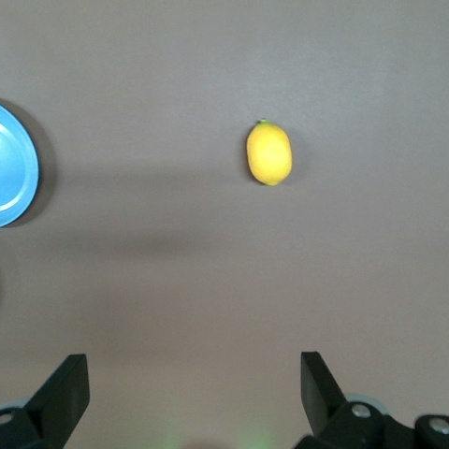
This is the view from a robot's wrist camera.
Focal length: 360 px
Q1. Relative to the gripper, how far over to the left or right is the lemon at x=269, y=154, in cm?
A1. 8.1 cm to the right

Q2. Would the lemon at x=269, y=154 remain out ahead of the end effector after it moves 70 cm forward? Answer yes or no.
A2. No

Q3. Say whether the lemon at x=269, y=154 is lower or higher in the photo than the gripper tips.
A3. Higher

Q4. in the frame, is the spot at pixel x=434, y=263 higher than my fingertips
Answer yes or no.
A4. Yes

